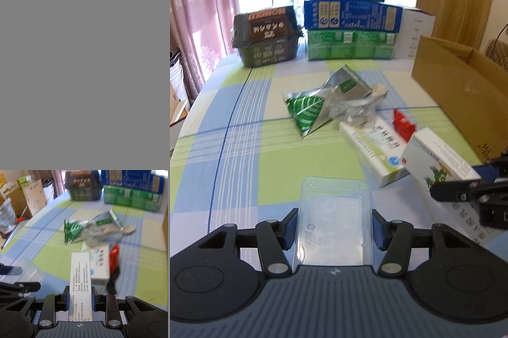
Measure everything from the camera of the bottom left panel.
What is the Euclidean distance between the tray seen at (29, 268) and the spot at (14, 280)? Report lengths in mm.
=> around 39 millimetres
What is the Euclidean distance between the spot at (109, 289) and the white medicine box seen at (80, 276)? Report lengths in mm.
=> around 126 millimetres
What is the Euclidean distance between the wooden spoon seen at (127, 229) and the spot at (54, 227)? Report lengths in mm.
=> around 270 millimetres
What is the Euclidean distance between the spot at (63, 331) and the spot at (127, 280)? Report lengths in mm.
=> around 237 millimetres
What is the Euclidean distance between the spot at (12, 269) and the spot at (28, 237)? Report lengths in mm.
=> around 250 millimetres
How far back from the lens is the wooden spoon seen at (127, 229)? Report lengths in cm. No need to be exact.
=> around 37 centimetres
